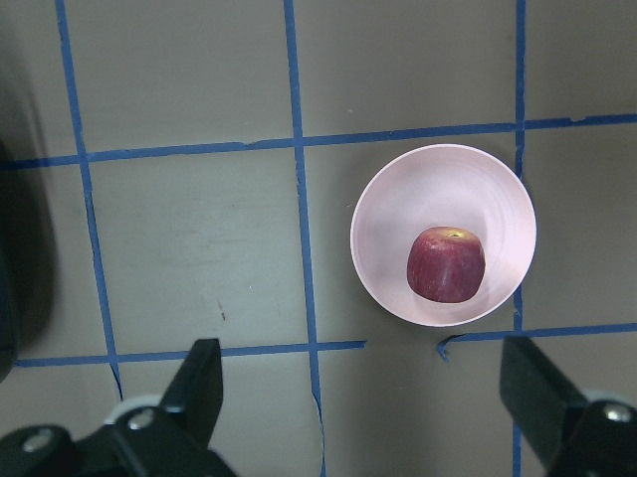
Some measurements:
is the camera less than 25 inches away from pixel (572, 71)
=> Yes.
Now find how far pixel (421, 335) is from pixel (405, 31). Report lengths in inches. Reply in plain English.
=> That's roughly 13.2 inches.
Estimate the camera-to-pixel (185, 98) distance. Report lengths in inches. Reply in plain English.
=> The depth is 19.6 inches.
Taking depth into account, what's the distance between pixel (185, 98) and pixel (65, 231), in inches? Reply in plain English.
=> Straight line: 8.0 inches.
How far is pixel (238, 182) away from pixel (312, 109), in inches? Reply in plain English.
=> About 4.4 inches, straight-line.
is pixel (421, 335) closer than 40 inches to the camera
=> Yes.
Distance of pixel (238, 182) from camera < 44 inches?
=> Yes.
